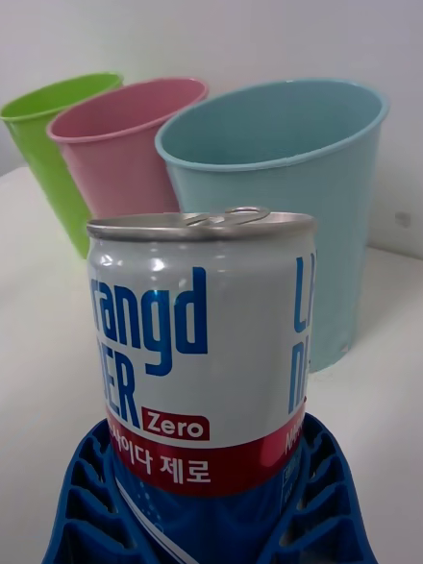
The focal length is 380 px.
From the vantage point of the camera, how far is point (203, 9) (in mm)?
447

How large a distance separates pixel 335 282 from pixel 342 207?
6.8cm

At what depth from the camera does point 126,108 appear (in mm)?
452

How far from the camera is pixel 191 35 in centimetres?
47.5

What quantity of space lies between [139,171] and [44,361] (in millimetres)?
258

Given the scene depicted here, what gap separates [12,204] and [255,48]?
624 mm

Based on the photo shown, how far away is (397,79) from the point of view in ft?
1.219

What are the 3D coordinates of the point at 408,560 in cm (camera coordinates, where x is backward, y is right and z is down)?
(-24.7, 13.2, 18.7)

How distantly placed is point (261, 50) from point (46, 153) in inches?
11.07

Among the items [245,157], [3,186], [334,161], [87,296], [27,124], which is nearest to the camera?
[334,161]

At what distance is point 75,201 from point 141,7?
265 millimetres

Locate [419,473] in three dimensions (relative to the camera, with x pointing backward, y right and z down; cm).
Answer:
(-28.5, 16.0, 14.7)

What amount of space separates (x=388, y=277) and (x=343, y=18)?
10.76 inches

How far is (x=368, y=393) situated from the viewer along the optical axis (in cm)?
34.1

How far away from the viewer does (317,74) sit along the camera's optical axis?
1.359 feet

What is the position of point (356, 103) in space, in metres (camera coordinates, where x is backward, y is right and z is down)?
(-0.299, 0.113, -0.140)

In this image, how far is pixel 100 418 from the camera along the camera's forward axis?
14.69 inches

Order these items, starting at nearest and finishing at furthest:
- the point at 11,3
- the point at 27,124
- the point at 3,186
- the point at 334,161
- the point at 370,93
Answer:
the point at 334,161 < the point at 370,93 < the point at 27,124 < the point at 11,3 < the point at 3,186

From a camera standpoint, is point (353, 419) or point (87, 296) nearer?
point (353, 419)

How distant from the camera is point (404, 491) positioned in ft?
0.909

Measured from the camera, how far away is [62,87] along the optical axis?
55.2cm

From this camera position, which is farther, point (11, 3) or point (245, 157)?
point (11, 3)

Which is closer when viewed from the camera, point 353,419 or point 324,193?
point 324,193
